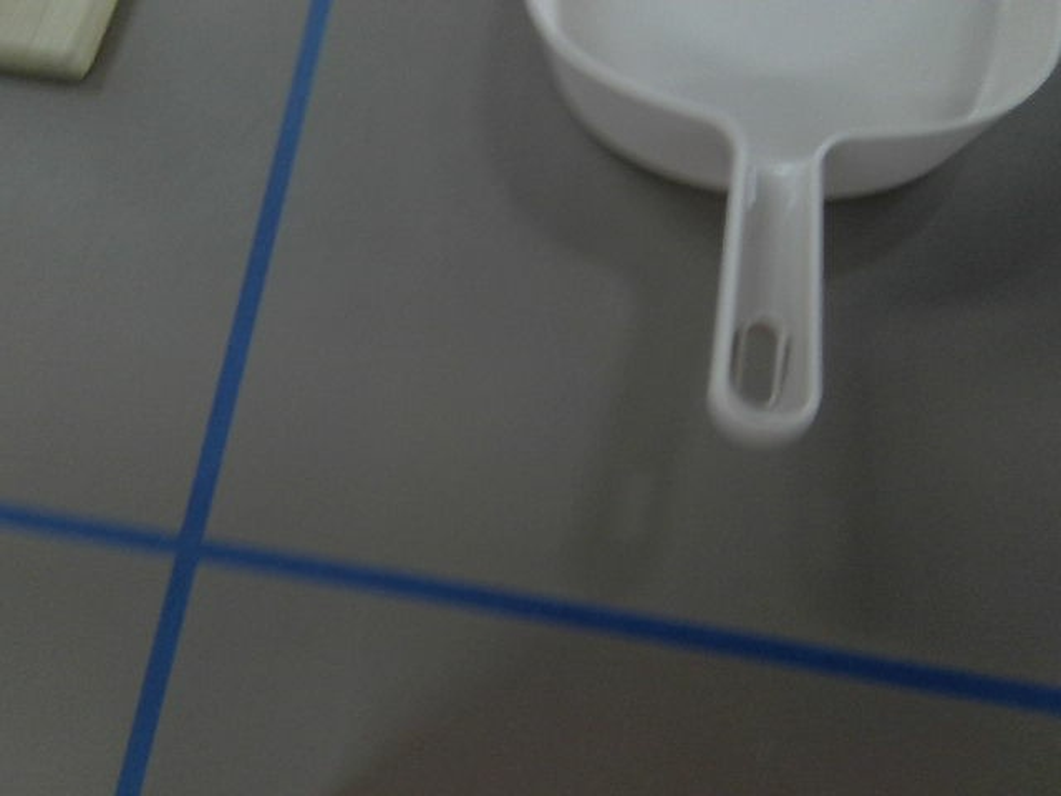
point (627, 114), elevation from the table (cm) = 2.8
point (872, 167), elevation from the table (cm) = 2.0
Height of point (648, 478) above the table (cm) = 0.0
